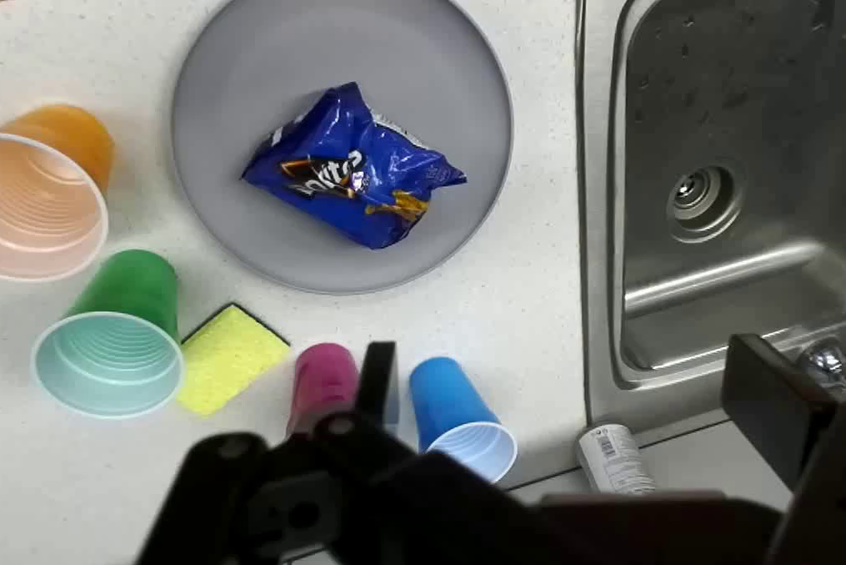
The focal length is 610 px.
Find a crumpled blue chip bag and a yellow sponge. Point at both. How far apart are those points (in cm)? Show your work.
Crumpled blue chip bag: at (350, 170), depth ≈ 44.1 cm
Yellow sponge: at (229, 360), depth ≈ 54.7 cm
Offset across the image ≈ 19.5 cm
Depth offset = 54.7 - 44.1 = 10.6 cm
Distance = √(offset across the image² + depth offset²) = √(19.5² + 10.6²) = 22.2 cm
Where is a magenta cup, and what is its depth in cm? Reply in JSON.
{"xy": [322, 379], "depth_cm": 53.4}
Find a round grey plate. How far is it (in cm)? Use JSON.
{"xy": [225, 76], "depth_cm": 43.7}
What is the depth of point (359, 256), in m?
0.538
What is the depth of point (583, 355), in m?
0.683
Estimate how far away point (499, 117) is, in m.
0.496
